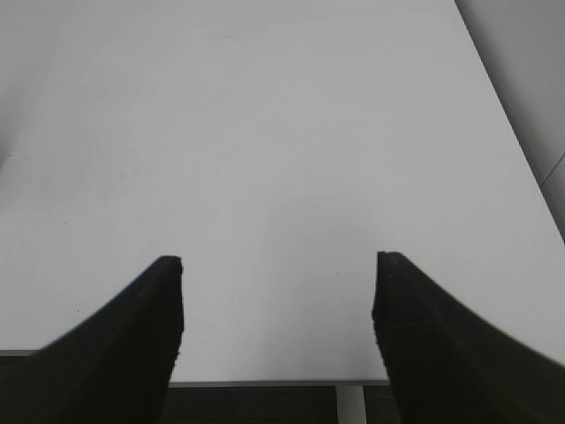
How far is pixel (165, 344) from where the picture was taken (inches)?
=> Approximately 4 inches.
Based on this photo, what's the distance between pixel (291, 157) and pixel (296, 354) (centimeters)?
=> Roughly 20 centimeters.
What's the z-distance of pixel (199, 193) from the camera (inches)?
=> Roughly 17 inches.
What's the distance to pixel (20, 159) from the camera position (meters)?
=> Somewhere near 0.45 meters.
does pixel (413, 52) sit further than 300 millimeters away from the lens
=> Yes.
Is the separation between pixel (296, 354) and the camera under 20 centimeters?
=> No.
